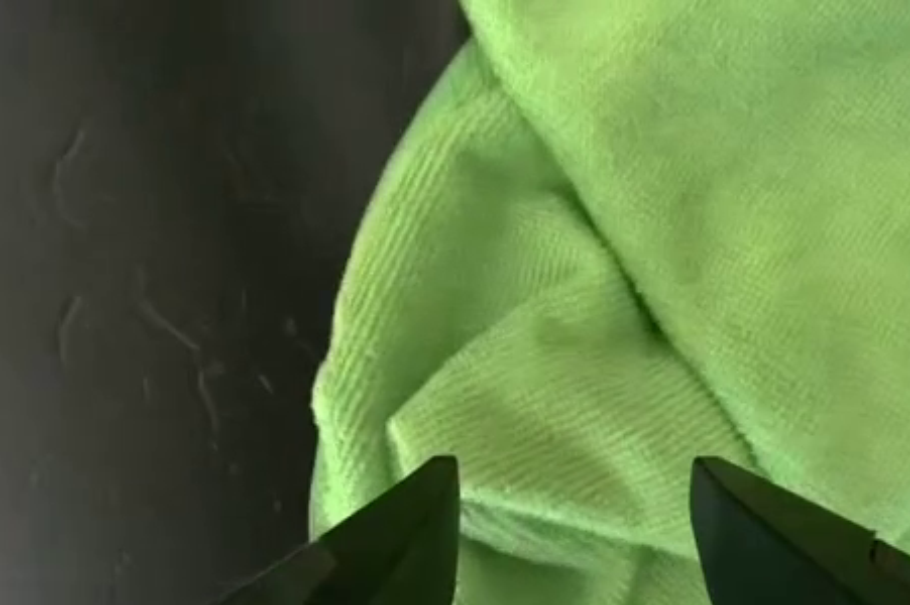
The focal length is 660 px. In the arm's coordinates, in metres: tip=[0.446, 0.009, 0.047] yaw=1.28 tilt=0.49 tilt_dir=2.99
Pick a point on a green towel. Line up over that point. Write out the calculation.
Green towel: at (757, 240)
Spot straight below the gripper: (578, 481)
Gap right in the picture ≈ 0.037 m
Gap up in the picture ≈ 0.048 m
Picture right, in the arm's axes = (cos(yaw), sin(yaw)) = (cos(1.28), sin(1.28)) = (0.287, 0.958)
Picture up, in the arm's axes = (-sin(yaw), cos(yaw)) = (-0.958, 0.287)
Move = gap right × picture right + gap up × picture up = 0.037 × (0.287, 0.958) + 0.048 × (-0.958, 0.287) = (-0.035, 0.049) m
Goal = tip + move = (0.446, 0.009) + (-0.035, 0.049) = (0.411, 0.058) m
Distance to move = √((-0.035)² + 0.049²) = 0.060 m
Already lined up (within 0.02 m)? 0.060 ≥ 0.02, so no
